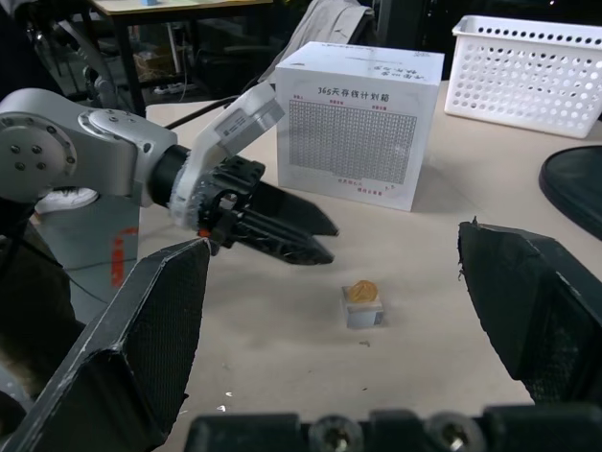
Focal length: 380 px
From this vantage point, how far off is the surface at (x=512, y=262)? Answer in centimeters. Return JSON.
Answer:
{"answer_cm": 7.7}
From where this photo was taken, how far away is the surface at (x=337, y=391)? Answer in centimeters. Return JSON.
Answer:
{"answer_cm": 26.4}
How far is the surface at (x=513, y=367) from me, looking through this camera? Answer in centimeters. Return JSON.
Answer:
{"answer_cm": 7.6}
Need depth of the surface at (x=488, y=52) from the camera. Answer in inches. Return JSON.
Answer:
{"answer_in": 22.1}
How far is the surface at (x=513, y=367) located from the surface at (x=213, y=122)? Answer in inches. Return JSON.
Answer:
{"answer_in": 8.4}
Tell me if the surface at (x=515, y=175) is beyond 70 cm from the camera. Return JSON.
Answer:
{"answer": false}
